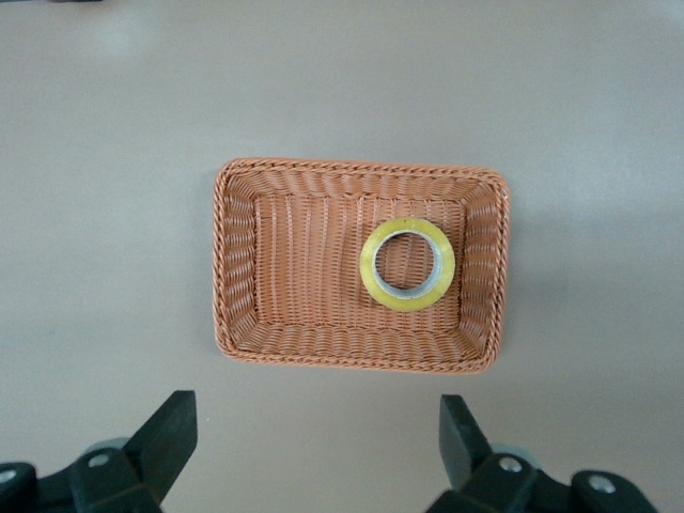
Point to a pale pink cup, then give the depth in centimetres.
I can't see the pale pink cup here.
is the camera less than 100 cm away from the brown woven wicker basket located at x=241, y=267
yes
